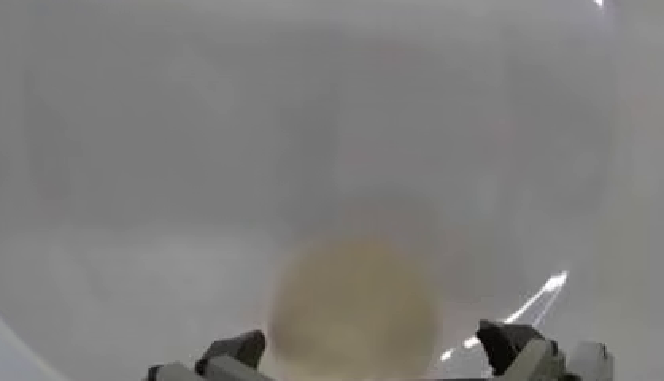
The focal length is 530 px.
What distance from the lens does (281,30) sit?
249mm

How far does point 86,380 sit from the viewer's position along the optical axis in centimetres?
23.5

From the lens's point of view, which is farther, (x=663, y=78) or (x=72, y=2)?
(x=663, y=78)

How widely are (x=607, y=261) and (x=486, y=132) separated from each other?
0.355ft

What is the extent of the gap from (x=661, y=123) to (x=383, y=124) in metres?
0.17

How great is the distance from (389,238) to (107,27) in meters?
0.16

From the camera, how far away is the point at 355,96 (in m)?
0.26

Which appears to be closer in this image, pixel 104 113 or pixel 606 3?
pixel 104 113

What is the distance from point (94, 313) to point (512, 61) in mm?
239

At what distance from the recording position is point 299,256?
10.06 inches

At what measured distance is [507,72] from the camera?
0.27 meters

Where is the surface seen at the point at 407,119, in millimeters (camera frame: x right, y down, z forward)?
(38, -35, 264)

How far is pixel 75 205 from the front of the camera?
0.767 feet

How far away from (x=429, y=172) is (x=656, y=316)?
6.83 inches

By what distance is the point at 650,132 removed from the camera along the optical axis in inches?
11.76

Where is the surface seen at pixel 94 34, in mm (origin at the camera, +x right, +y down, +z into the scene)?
(-102, -67, 231)

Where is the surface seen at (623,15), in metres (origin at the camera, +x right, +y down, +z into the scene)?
(0.162, -0.097, 0.289)

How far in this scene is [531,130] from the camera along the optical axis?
0.915 feet

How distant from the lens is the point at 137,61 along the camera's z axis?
9.29 inches

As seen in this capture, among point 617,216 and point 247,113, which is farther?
point 617,216
